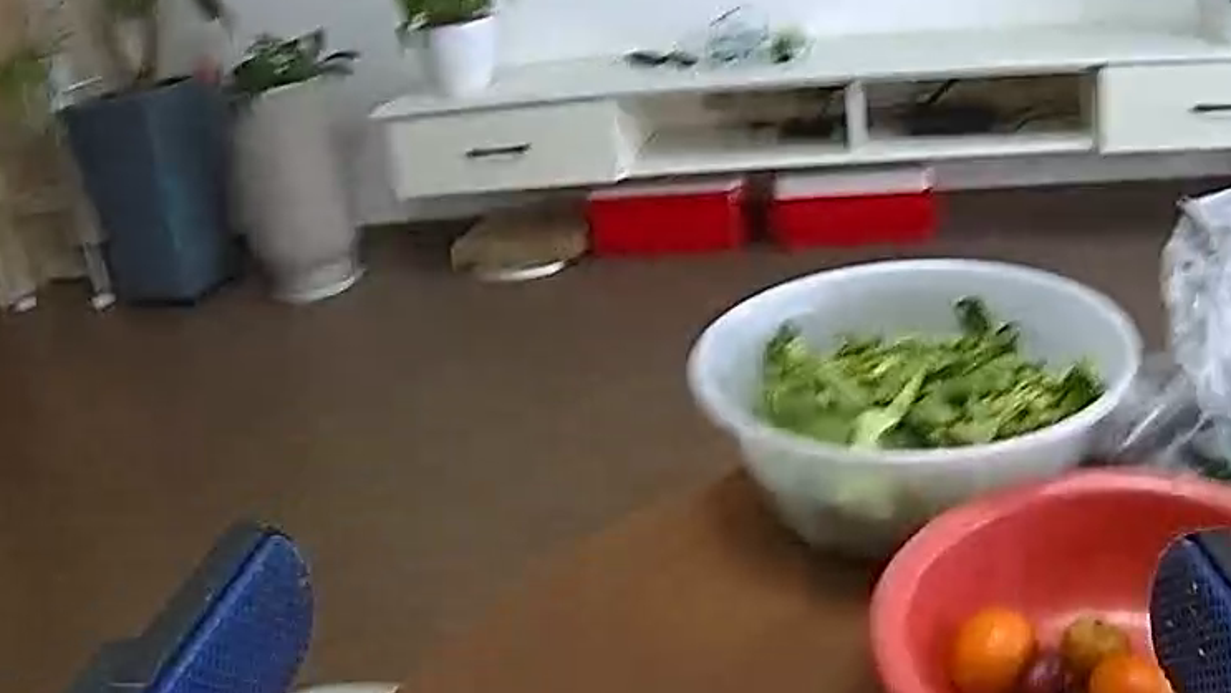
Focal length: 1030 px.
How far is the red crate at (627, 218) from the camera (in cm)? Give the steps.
Real size ≈ 35.2 cm
Edges: (589, 224), (746, 213)
Size in the image = sqrt((746 - 589)^2 + (224 - 213)^2) = 157 px
Distance from the camera = focal length * real size / size in the image = 1030 * 35.2 / 157 = 230.9 cm
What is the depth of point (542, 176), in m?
2.137
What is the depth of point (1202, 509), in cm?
40.7
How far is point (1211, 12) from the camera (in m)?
1.895
